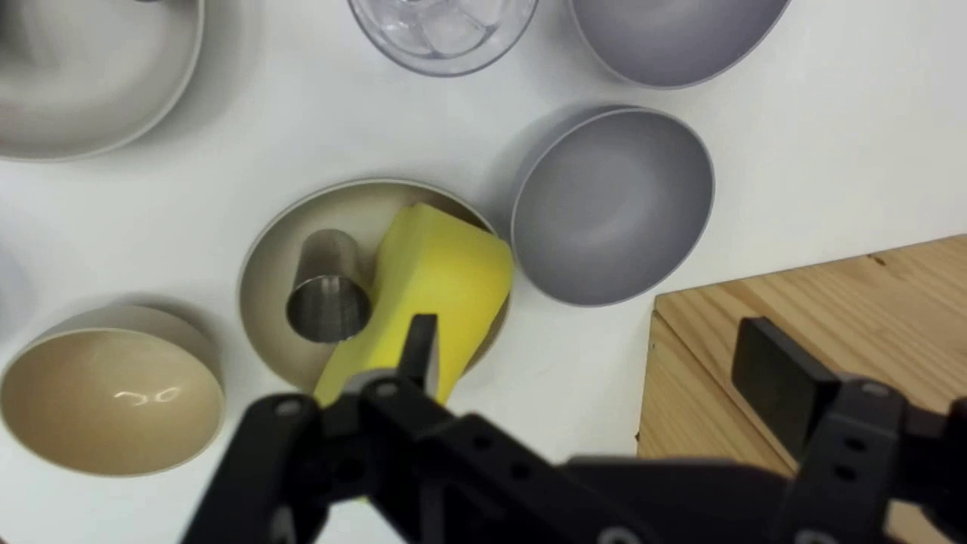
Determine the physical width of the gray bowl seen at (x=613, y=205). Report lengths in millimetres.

Close to 157 millimetres.

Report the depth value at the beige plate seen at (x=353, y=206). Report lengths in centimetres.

The beige plate seen at (x=353, y=206) sits about 45.0 centimetres away.

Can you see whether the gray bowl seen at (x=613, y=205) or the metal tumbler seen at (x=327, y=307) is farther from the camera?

The gray bowl, it's more distant.

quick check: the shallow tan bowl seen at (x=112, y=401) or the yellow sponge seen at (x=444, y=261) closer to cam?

The yellow sponge.

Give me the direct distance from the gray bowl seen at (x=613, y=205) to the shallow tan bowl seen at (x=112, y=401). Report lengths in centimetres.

About 46.9 centimetres.

